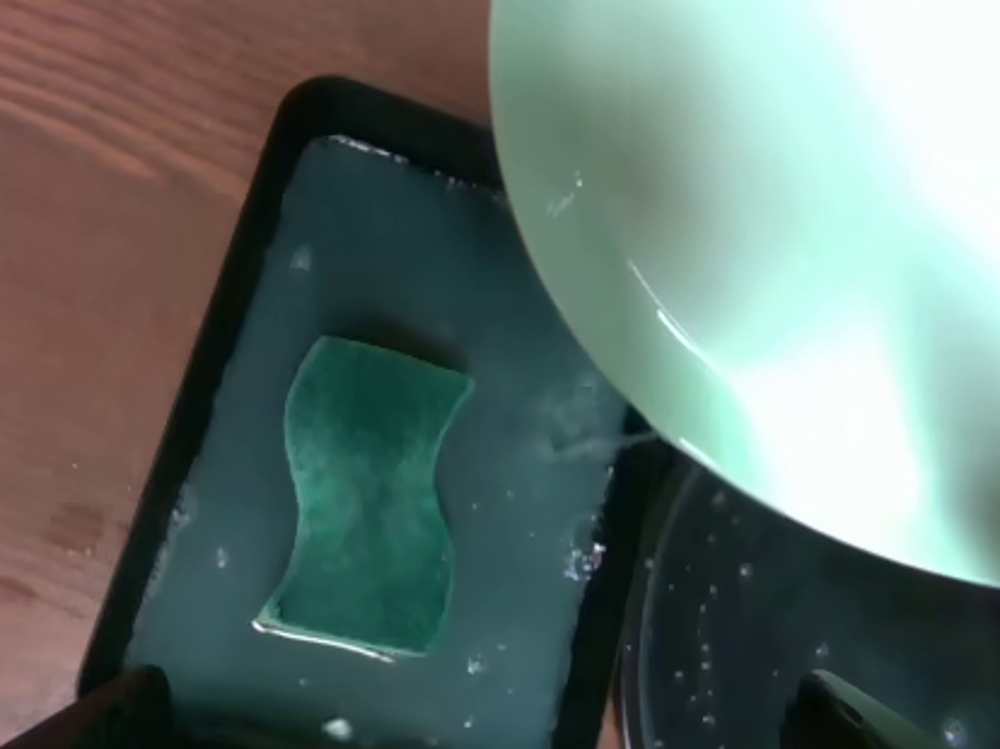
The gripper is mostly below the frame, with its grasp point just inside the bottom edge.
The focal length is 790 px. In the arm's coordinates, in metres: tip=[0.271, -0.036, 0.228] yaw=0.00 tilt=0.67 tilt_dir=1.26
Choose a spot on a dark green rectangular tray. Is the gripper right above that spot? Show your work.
Dark green rectangular tray: pixel (225, 414)
Where the gripper would land: (351, 618)
Offset right in the picture ≈ -0.051 m
Offset up in the picture ≈ 0.080 m
Picture right, in the arm's axes = (cos(yaw), sin(yaw)) = (cos(0.00), sin(0.00)) = (1.000, 0.000)
Picture up, in the arm's axes = (-sin(yaw), cos(yaw)) = (0.000, 1.000)
Move = offset right × picture right + offset up × picture up = -0.051 × (1.000, 0.000) + 0.080 × (0.000, 1.000) = (-0.051, 0.080) m
Target = tip + move = (0.271, -0.036) + (-0.051, 0.080) = (0.220, 0.044) m
Length of the move = √((-0.051)² + 0.080²) = 0.095 m
Lined up (within 0.02 m)? 0.095 ≥ 0.02, so no
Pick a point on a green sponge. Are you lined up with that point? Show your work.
Green sponge: pixel (368, 494)
Where the gripper would land: (351, 618)
Offset right in the picture ≈ 0.005 m
Offset up in the picture ≈ 0.047 m
Picture right, in the arm's axes = (cos(yaw), sin(yaw)) = (cos(0.00), sin(0.00)) = (1.000, 0.000)
Picture up, in the arm's axes = (-sin(yaw), cos(yaw)) = (0.000, 1.000)
Move = offset right × picture right + offset up × picture up = 0.005 × (1.000, 0.000) + 0.047 × (0.000, 1.000) = (0.005, 0.047) m
Target = tip + move = (0.271, -0.036) + (0.005, 0.047) = (0.276, 0.011) m
Length of the move = √(0.005² + 0.047²) = 0.047 m
Lined up (within 0.02 m)? 0.047 ≥ 0.02, so no
